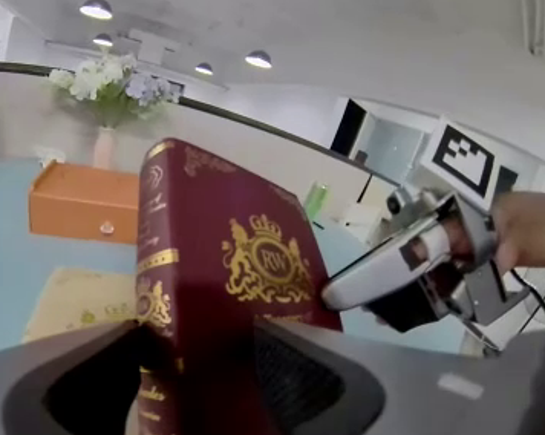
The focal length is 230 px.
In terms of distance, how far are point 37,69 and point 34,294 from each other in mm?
594

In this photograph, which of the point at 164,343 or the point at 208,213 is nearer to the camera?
the point at 164,343

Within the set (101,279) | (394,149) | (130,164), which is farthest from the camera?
(394,149)

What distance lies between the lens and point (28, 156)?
36.4 cm

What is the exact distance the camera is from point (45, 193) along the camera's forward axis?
0.21m

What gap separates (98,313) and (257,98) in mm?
6768

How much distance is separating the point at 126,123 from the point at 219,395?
66.8 centimetres

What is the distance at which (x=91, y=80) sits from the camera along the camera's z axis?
0.33 meters

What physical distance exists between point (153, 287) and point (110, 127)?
0.57 metres

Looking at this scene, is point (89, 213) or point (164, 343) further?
point (89, 213)

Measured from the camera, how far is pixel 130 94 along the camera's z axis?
0.41 m

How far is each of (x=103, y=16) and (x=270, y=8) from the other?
3042mm

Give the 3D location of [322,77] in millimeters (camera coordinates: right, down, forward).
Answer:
(1141, -2748, 4369)

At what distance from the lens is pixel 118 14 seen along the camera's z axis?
3.45 metres

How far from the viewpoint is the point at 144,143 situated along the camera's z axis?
57.8cm

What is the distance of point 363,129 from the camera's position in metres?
5.54

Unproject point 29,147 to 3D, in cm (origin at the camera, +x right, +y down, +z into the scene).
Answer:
(-61.4, -18.8, 36.0)

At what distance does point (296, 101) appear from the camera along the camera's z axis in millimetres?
5384

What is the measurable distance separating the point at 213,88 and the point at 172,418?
303.40 inches

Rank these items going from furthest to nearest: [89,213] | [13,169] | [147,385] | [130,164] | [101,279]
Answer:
1. [130,164]
2. [13,169]
3. [89,213]
4. [101,279]
5. [147,385]

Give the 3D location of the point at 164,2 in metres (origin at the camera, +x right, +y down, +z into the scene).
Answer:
(-1.851, -4.589, 3.337)

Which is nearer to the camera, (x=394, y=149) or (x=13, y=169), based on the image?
(x=13, y=169)

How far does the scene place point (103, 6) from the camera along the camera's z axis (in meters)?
1.93
